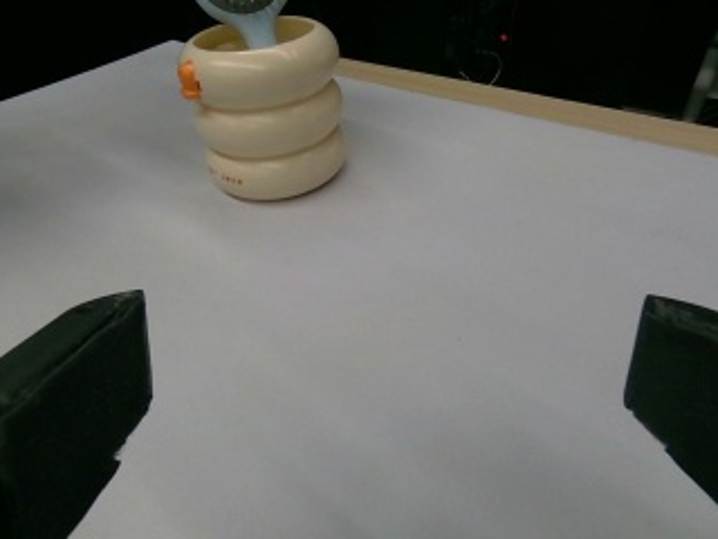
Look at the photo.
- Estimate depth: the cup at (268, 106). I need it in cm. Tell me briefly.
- Around 29.0cm.
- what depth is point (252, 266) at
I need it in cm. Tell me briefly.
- Maybe 28.6cm.
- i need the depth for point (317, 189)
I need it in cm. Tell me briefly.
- Somewhere near 34.6cm.
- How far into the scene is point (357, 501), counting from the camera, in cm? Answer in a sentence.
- The camera is 18.0cm from point (357, 501).
